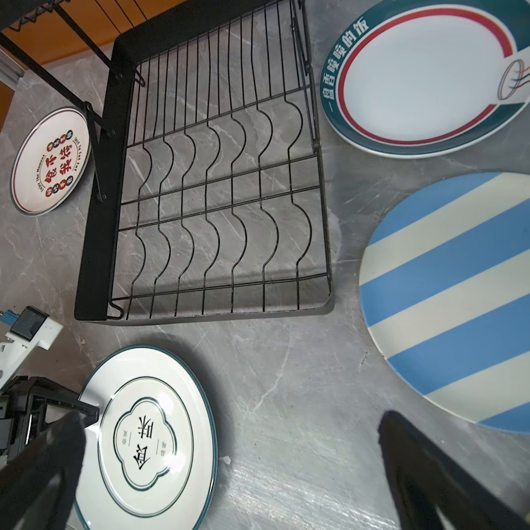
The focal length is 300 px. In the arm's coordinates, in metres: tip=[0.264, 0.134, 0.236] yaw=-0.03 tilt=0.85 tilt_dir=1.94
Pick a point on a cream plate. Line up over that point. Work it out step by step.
Cream plate: at (151, 446)
Going straight down, the gripper lands at: (321, 377)
Gap right in the image ≈ -0.196 m
Gap up in the image ≈ -0.074 m
Image right, in the arm's axes = (cos(yaw), sin(yaw)) = (cos(-0.03), sin(-0.03)) = (1.000, -0.030)
Image up, in the arm's axes = (-sin(yaw), cos(yaw)) = (0.030, 1.000)
Move = gap right · image right + gap up · image up = -0.196 · (1.000, -0.030) + (-0.074) · (0.030, 1.000) = (-0.198, -0.068) m
Target = tip + move = (0.264, 0.134) + (-0.198, -0.068) = (0.066, 0.066) m
Distance to move = √((-0.198)² + (-0.068)²) = 0.209 m
Lined up before the move (within 0.02 m)? 0.209 ≥ 0.02, so no
